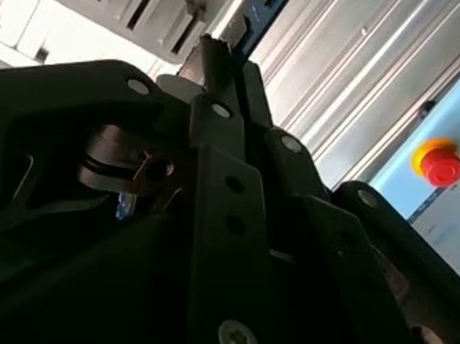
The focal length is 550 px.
- From the camera, how far is the red button @ (441, 165)? In inches, please. Reply in plain English.
- The distance between the lens and the red button @ (441, 165) is 15.8 inches.
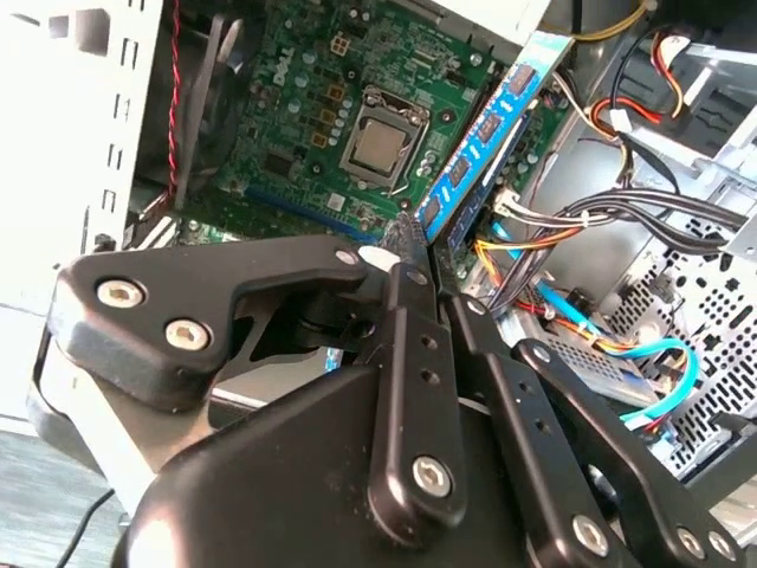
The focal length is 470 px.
- From the camera, how far is the CPU socket @ (390, 127)? In inches, please. Reply in plain English.
- The distance between the lens and the CPU socket @ (390, 127) is 13.3 inches.
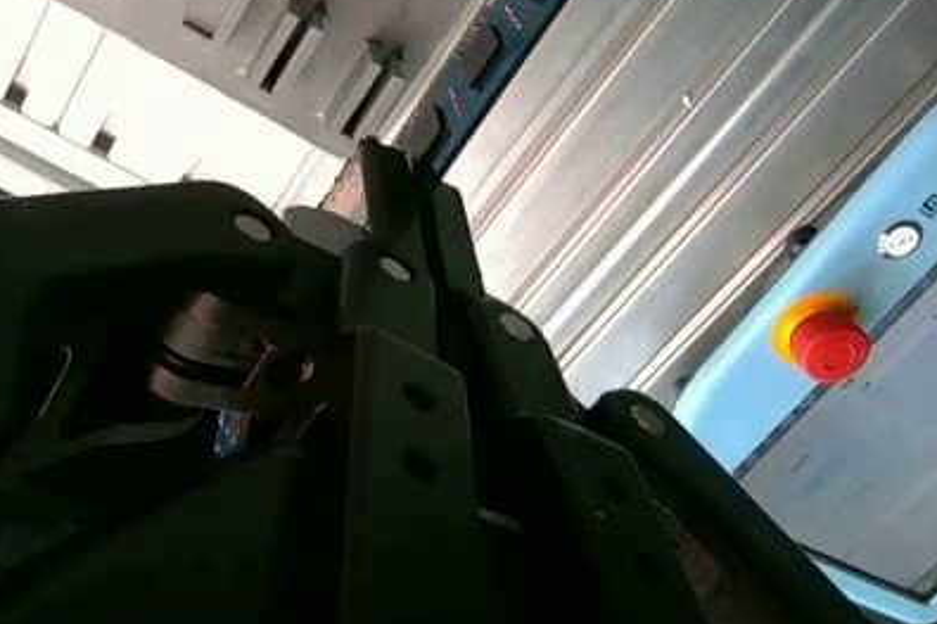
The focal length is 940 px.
- From the camera, how far is the red button @ (833, 347)? In inches, please. Reply in plain English.
- The distance between the lens and the red button @ (833, 347) is 15.0 inches.
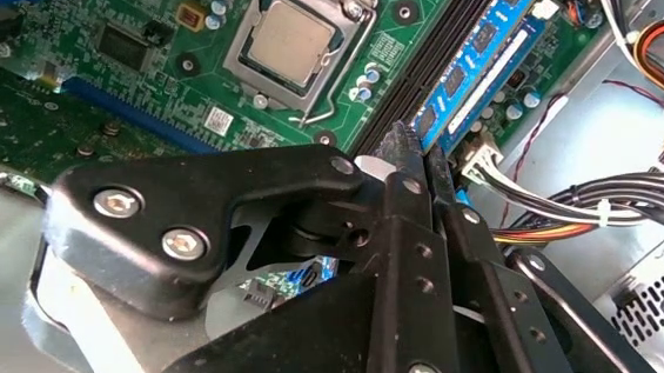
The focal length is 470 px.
- From the camera, how far is the square CPU socket @ (290, 40)? In inches, please. Reply in plain English.
- The distance between the lens and the square CPU socket @ (290, 40) is 8.2 inches.
